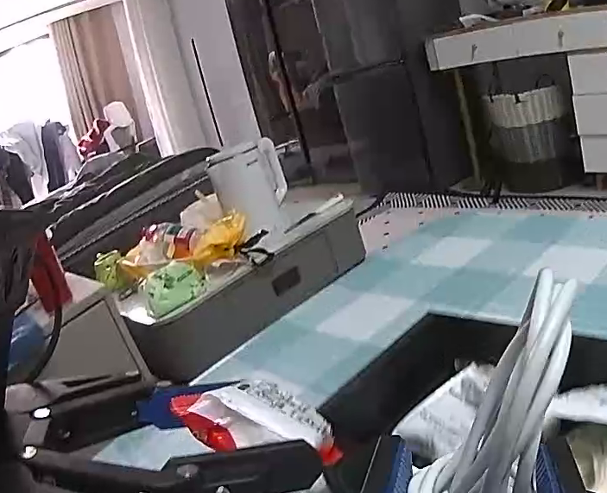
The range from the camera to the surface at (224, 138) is 366 cm.
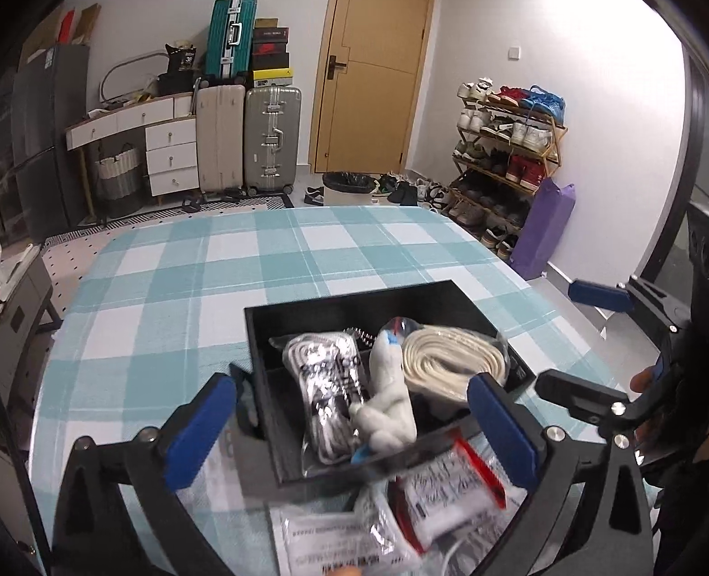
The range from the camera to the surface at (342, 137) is 210 cm.
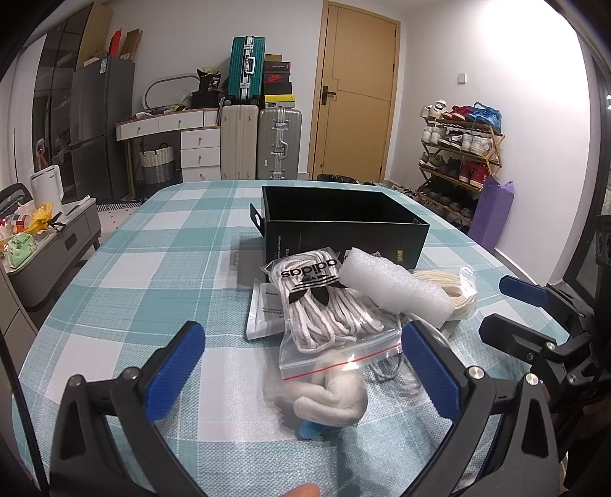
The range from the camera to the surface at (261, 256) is 28 cm.
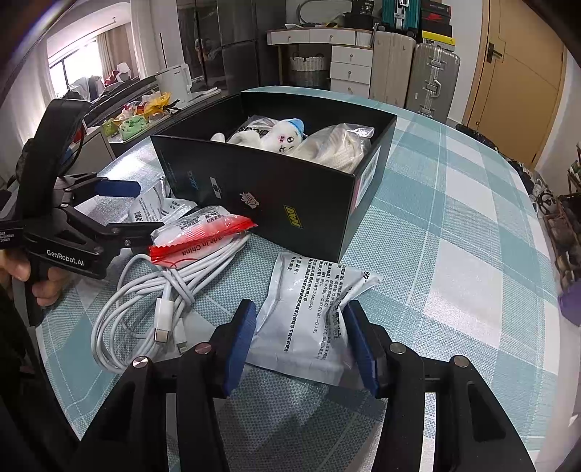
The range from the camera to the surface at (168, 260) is 10 cm.
